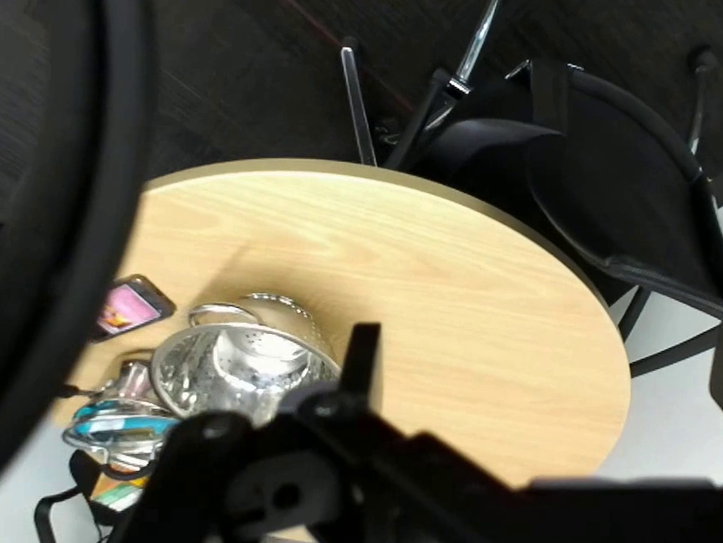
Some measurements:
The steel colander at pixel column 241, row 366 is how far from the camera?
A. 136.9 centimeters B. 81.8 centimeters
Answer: B
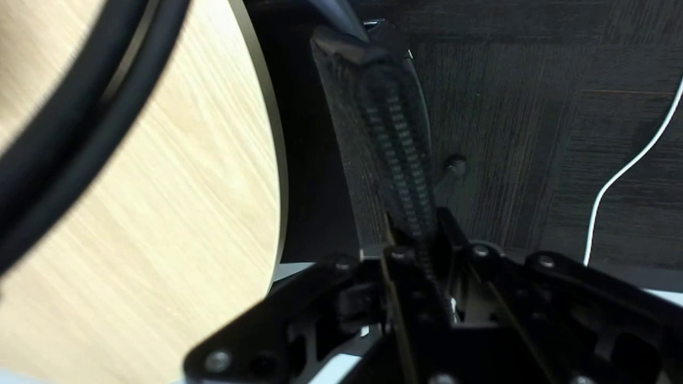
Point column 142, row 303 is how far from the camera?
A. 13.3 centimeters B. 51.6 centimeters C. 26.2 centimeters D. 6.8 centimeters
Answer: B
